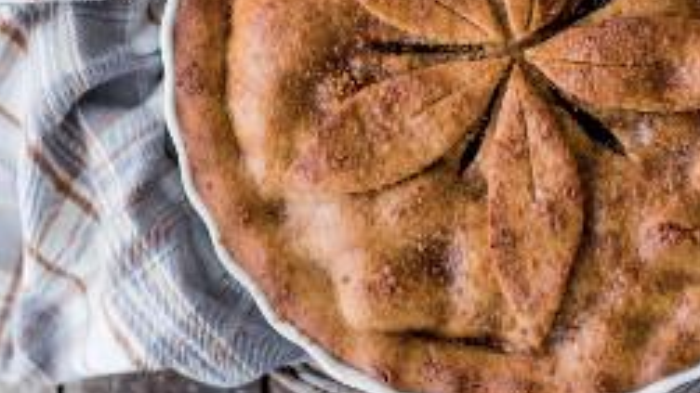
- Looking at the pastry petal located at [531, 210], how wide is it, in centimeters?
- 3.6cm
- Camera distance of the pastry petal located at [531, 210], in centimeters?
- 74.3cm
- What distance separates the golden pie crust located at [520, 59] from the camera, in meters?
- 0.752m
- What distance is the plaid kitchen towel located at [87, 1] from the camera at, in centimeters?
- 81.7cm
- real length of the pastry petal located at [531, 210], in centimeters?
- 10.4cm
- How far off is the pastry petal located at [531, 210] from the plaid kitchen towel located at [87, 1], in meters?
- 0.209m
